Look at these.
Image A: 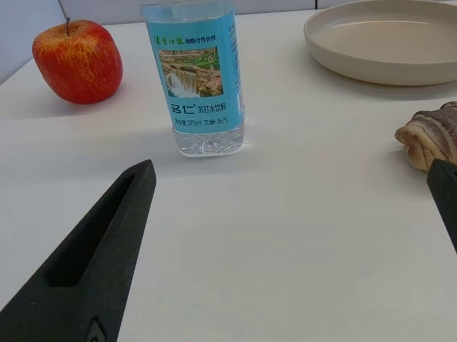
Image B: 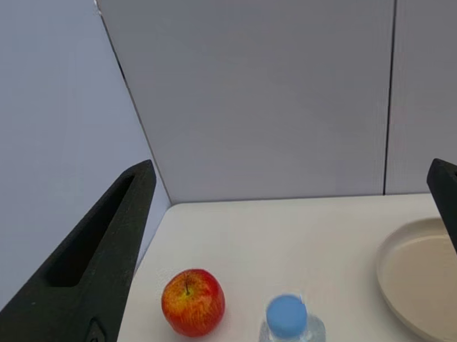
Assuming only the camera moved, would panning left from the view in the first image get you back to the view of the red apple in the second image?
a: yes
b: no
a
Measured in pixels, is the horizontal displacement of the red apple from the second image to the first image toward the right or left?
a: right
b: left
b
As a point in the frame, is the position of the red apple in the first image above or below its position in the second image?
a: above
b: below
a
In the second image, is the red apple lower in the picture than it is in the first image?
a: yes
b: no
a
